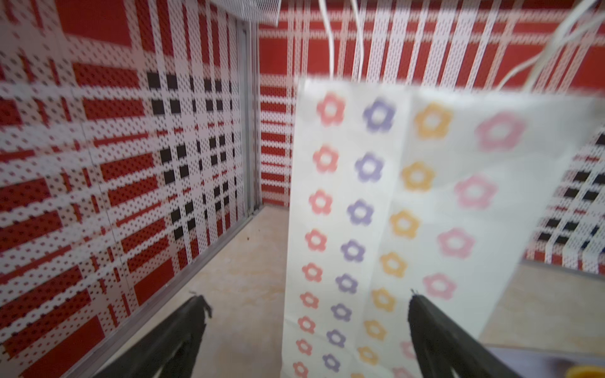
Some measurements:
vertical offset of the white paper bag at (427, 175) from the tool axis in the gripper frame? Give it in cm. Digits only. Count up as positive.

+4.5

For the white paper bag, what's the left/right correction for the gripper? Give it in cm. Digits only. Positive means right.

+6.0

If the end effector travels 1.6 cm straight along where it's pointed, does it stop short of the white paper bag?

Yep.

